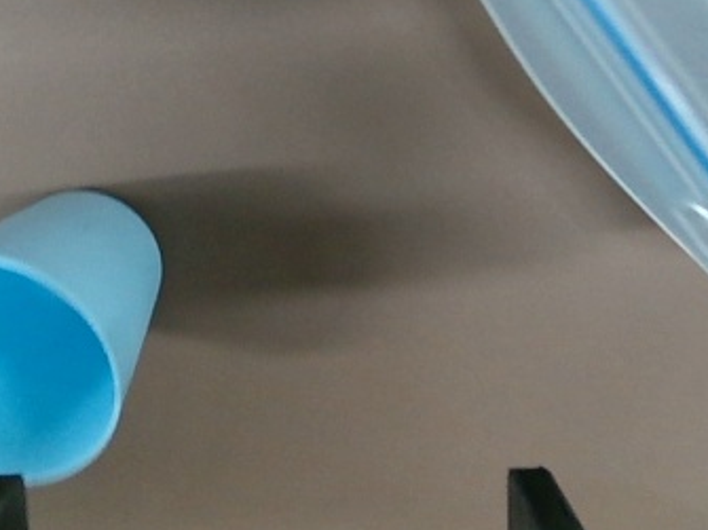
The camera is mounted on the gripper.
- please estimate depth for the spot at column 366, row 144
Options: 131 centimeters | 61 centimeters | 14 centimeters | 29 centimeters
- 29 centimeters
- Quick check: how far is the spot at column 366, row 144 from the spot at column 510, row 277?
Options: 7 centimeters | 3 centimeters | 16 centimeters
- 7 centimeters
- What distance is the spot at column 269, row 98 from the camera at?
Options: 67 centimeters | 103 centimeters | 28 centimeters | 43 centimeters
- 28 centimeters
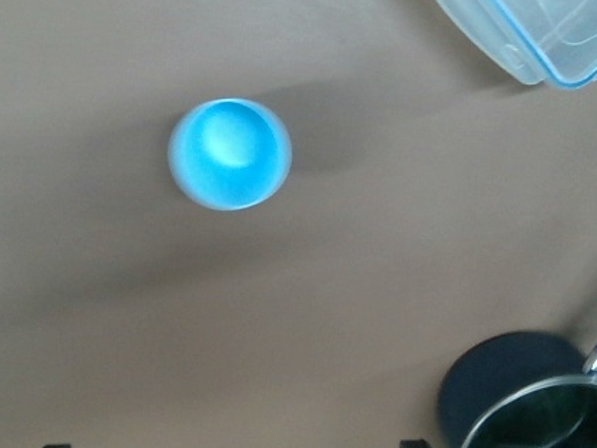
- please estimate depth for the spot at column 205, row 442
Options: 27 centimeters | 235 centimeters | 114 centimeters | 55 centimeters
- 55 centimeters
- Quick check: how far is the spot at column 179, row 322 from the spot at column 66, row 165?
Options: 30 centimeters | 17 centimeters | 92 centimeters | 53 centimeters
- 17 centimeters
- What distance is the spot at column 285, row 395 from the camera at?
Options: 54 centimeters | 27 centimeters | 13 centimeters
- 54 centimeters
